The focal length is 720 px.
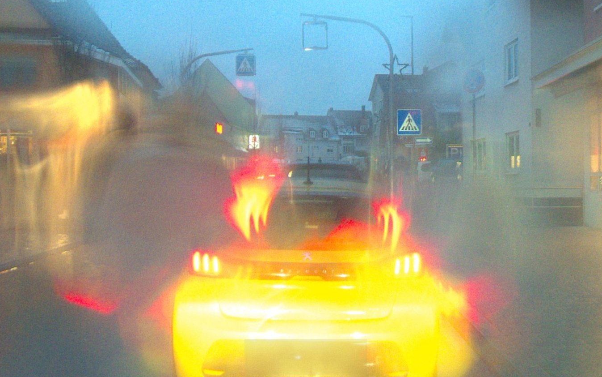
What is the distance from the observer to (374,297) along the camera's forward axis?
424cm

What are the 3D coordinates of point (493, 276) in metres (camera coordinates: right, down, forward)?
(2.62, 1.15, 9.78)

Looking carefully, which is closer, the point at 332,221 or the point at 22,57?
the point at 332,221

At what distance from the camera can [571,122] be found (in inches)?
827

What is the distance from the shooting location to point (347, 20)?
22116mm

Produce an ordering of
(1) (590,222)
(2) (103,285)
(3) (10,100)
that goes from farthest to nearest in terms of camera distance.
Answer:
(3) (10,100), (1) (590,222), (2) (103,285)

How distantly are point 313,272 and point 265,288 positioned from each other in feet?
0.97

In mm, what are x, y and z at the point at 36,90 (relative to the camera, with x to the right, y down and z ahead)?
(-12418, -4378, 34346)

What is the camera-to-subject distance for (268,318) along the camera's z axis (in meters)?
4.25

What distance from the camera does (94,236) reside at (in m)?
17.3

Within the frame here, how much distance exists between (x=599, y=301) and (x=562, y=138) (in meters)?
14.2

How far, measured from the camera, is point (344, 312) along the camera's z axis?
4259mm

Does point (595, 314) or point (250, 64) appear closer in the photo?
point (595, 314)

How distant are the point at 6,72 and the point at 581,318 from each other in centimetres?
3681

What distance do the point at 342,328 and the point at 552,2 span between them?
1920 cm

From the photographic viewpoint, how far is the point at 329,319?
4.21 metres

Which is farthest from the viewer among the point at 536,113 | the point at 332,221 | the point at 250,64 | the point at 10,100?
the point at 10,100

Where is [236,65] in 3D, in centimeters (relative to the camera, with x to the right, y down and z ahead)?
(-253, -460, 2835)

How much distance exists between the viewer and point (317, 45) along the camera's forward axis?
869 inches

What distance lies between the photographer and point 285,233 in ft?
14.4

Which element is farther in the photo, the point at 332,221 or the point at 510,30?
the point at 510,30

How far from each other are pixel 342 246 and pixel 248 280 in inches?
23.1

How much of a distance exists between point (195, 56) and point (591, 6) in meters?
20.5
